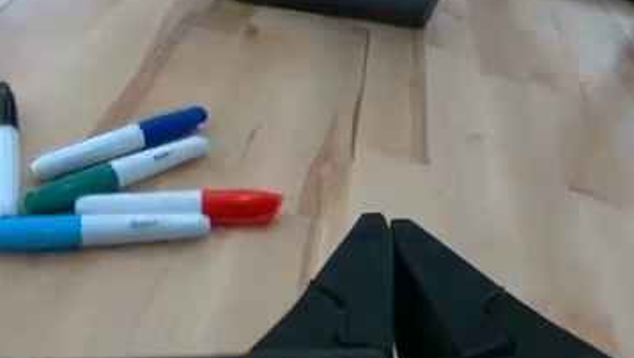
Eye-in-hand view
Could you estimate how far the point at (245, 201) is from the camera? Close to 27.8cm.
How far does the point at (64, 139) sit from the point at (245, 201)? Best guess: 10.5cm.
What's nearer the camera in this picture, the point at (347, 335) or the point at (156, 266)? The nearer one is the point at (347, 335).
From the camera, how far is the point at (326, 293)? Close to 7.5cm.
